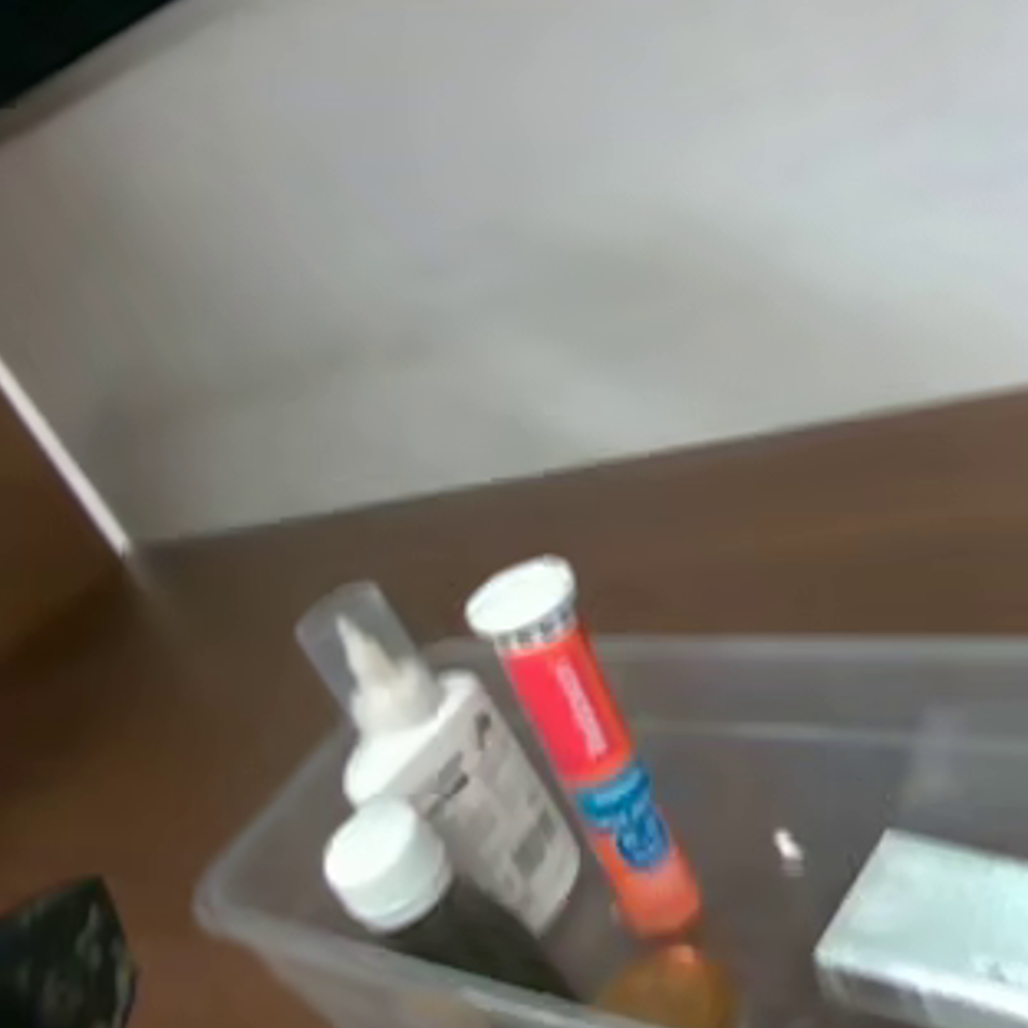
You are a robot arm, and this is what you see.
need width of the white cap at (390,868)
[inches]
Probably around 1.1 in.
